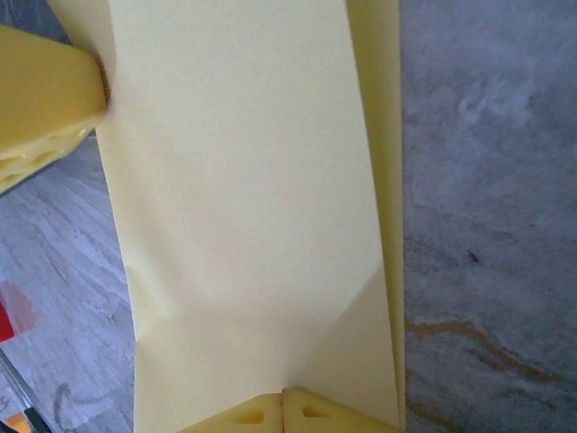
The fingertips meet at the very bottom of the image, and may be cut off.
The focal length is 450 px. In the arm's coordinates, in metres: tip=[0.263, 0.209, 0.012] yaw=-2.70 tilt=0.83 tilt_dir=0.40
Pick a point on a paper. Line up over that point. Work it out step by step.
Paper: at (256, 201)
Where the gripper would land: (292, 409)
Error right in the picture ≈ -0.006 m
Error up in the picture ≈ 0.046 m
Picture right, in the arm's axes = (cos(yaw), sin(yaw)) = (cos(-2.70), sin(-2.70)) = (-0.904, -0.427)
Picture up, in the arm's axes = (-sin(yaw), cos(yaw)) = (0.427, -0.904)
Move = error right × picture right + error up × picture up = -0.006 × (-0.904, -0.427) + 0.046 × (0.427, -0.904) = (0.025, -0.039) m
New position = tip + move = (0.263, 0.209) + (0.025, -0.039) = (0.288, 0.170) m
Distance to move = √(0.025² + (-0.039)²) = 0.046 m
Lined up before moving (within 0.02 m)? 0.046 ≥ 0.02, so no
